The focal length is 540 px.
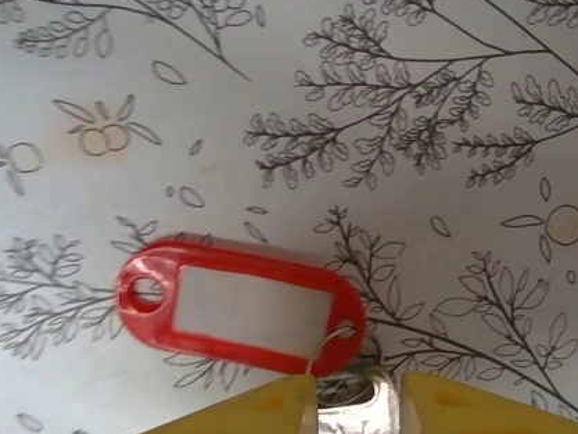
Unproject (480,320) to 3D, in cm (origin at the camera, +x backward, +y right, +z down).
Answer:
(-11.4, 4.1, 2.3)

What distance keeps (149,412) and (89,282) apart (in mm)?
30

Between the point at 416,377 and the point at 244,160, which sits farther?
the point at 244,160

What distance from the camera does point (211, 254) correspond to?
10.9 centimetres

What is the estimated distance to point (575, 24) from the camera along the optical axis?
4.04 inches

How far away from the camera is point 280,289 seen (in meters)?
0.11

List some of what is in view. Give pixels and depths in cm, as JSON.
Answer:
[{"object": "table", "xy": [488, 27], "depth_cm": 10.3}, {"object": "key", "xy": [356, 422], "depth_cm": 11.7}]

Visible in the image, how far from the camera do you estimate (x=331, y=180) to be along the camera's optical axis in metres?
0.11

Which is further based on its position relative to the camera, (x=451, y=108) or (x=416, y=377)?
(x=451, y=108)

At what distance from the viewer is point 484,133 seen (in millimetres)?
107

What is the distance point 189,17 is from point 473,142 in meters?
0.06

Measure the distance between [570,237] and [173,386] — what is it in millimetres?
89

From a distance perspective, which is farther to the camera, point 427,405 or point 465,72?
point 465,72

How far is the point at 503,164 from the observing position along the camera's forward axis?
108 millimetres

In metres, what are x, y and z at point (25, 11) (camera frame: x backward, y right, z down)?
(-0.101, -0.047, -0.037)

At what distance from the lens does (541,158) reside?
10.8 centimetres

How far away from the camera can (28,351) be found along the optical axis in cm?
11.3

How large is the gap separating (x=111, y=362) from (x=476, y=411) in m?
0.07
